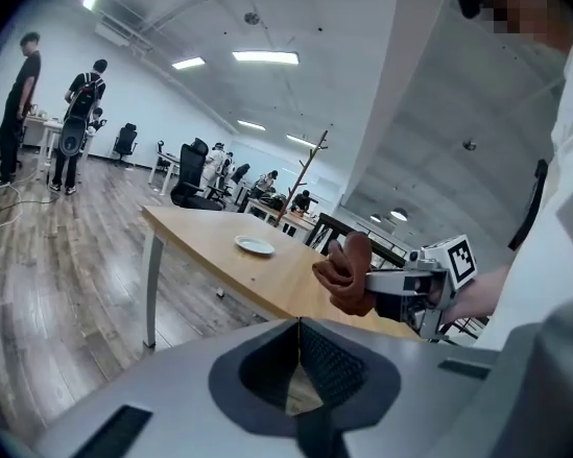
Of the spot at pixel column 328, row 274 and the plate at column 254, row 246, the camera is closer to the spot at pixel column 328, row 274.
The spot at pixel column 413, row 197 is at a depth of 4198 mm.
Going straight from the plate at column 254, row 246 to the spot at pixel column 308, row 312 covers 329 mm.
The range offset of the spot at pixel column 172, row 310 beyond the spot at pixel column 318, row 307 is 513 mm.
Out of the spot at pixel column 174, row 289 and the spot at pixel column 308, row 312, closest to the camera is the spot at pixel column 308, row 312.
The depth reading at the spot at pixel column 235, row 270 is 386 mm.
